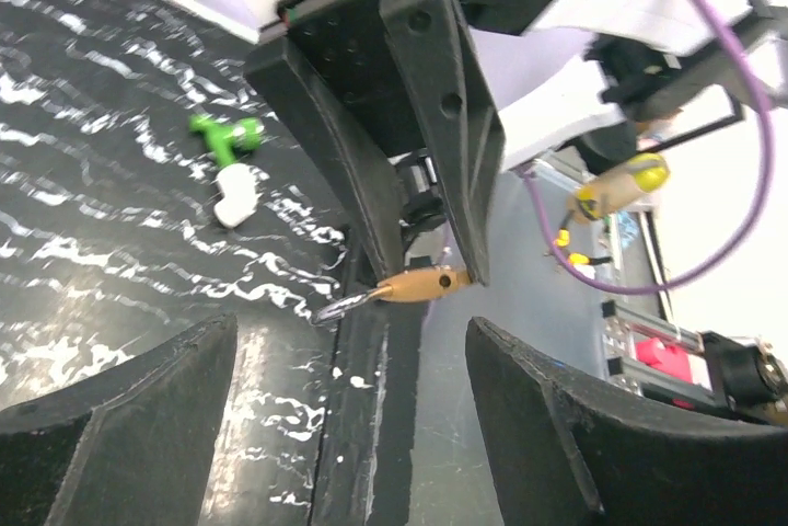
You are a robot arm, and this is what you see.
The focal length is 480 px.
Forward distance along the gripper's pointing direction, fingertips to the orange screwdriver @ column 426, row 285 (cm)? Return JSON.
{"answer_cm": 3.9}

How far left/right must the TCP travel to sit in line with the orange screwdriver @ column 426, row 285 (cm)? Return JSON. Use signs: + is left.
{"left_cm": -3.2}

